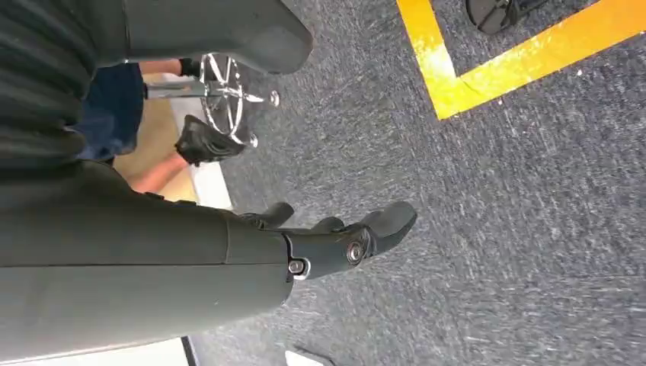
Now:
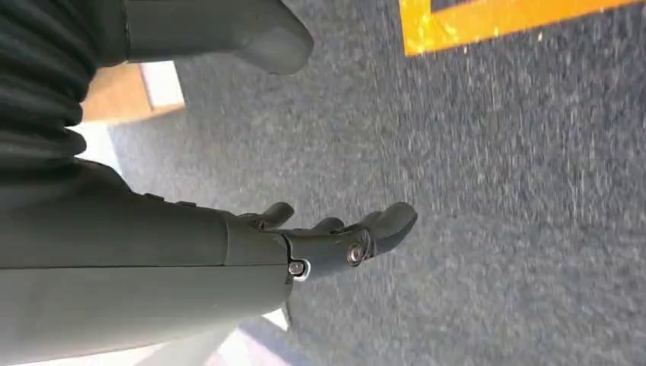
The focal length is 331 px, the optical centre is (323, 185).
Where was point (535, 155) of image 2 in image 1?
[617, 195]
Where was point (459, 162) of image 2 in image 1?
[524, 218]
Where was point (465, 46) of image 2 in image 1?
[499, 99]
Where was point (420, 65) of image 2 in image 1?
[456, 126]
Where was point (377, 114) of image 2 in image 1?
[420, 183]
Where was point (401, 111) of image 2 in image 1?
[445, 175]
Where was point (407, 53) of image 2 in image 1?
[440, 118]
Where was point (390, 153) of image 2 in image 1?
[442, 222]
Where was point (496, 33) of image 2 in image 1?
[529, 80]
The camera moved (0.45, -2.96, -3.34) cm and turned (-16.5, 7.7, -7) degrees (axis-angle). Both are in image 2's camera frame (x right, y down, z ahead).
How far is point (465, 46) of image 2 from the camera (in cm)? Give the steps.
Match in image 1: (499, 99)
Lens distortion: small
Corrected for the turn = (499, 99) rotated by (16.5, -7.7, 7) degrees = (477, 18)
Disparity in y = 18 - 46 = -28 px
Pixels from centre = 18 - 185 = -167 px
Depth = (focal length * move down - pixels from centre * move ahead) / disparity = (331 * (-2.96) - (-167) * (-3.34)) / (-28) = (-979.76 - 557.78) / (-28) = -1537.54 / (-28) = 54.9 cm
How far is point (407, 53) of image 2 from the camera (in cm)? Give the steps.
Match in image 1: (440, 118)
Lens distortion: small
Corrected for the turn = (440, 118) rotated by (16.5, -7.7, 7) degrees = (414, 29)
Disparity in y = 29 - 53 = -24 px
Pixels from centre = 29 - 185 = -156 px
Depth = (focal length * move down - pixels from centre * move ahead) / disparity = (331 * (-2.96) - (-156) * (-3.34)) / (-24) = (-979.76 - 521.04) / (-24) = -1500.8 / (-24) = 62.5 cm
